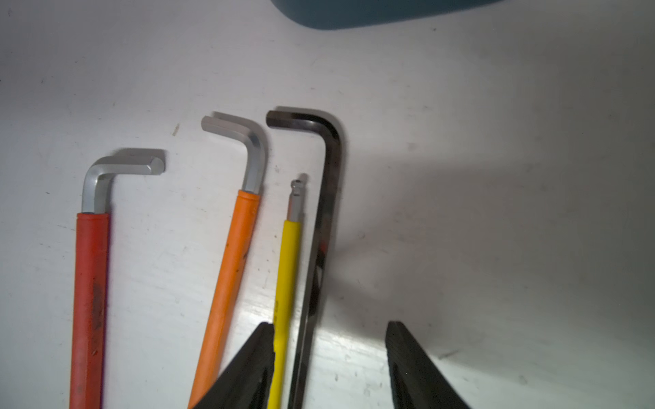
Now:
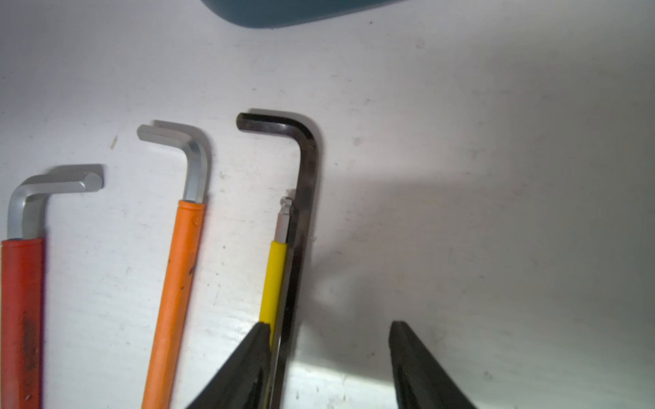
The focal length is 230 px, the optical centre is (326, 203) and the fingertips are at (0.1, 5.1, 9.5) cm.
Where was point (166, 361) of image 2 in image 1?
[219, 334]
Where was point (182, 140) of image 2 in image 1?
[242, 133]
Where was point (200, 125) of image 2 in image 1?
[257, 119]
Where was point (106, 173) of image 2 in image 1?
[168, 158]
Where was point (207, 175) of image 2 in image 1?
[264, 168]
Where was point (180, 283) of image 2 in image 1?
[235, 266]
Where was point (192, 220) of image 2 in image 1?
[249, 209]
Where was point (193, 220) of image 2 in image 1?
[251, 209]
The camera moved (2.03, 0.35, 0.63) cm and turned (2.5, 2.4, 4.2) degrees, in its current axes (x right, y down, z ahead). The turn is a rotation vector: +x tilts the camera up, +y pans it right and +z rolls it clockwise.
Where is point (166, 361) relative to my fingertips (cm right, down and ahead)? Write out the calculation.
Same point in image 1: (219, 334)
Lens distortion: small
With the camera's turn undone = (219, 334) rotated by (-2.5, -2.4, -4.2) degrees = (215, 359)
Disparity in x = 215 − 166 = 49 px
Pixels from centre = 215 − 326 = -111 px
Depth = (focal length × move right − pixels from centre × move ahead) / disparity = (230 × 2.03 − (-111) × 0.63) / 49 = (466.9 − (-69.93)) / 49 = 536.83 / 49 = 11.0 cm
Right of the camera ≈ -7.7 cm
Down from the camera ≈ 7.1 cm
From the fingertips = (right, down, depth) − fingertips = (-7.7, 7.1, 11.0) − (0.1, 5.1, 9.5) = (-7.8, 2.0, 1.5) cm
Is that point where the fingertips would close? no
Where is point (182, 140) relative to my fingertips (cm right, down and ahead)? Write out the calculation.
Same point in image 1: (242, 133)
Lens distortion: small
With the camera's turn undone = (242, 133) rotated by (-2.5, -2.4, -4.2) degrees = (227, 149)
Disparity in x = 227 − 182 = 45 px
Pixels from centre = 227 − 326 = -99 px
Depth = (focal length × move right − pixels from centre × move ahead) / disparity = (230 × 2.03 − (-99) × 0.63) / 45 = (466.9 − (-62.37)) / 45 = 529.27 / 45 = 11.8 cm
Right of the camera ≈ -7.4 cm
Down from the camera ≈ -3.0 cm
From the fingertips = (right, down, depth) − fingertips = (-7.4, -3.0, 11.8) − (0.1, 5.1, 9.5) = (-7.5, -8.1, 2.3) cm
Is that point where the fingertips would close? no
